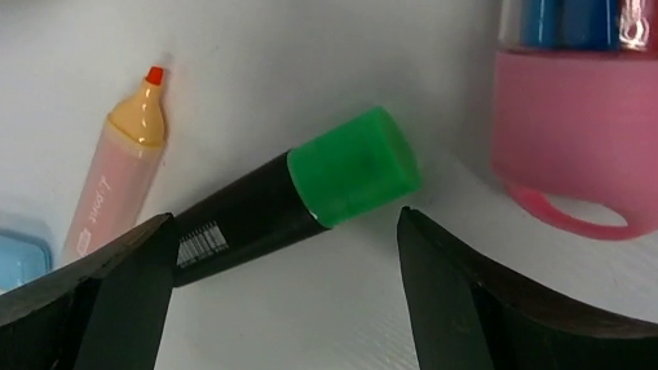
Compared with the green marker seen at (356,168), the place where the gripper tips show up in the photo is lower.
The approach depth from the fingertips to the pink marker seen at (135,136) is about 3.8 cm.
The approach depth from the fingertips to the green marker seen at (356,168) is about 0.7 cm.
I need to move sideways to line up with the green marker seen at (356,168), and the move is 1.9 cm right.
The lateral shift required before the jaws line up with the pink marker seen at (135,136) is 5.3 cm left.
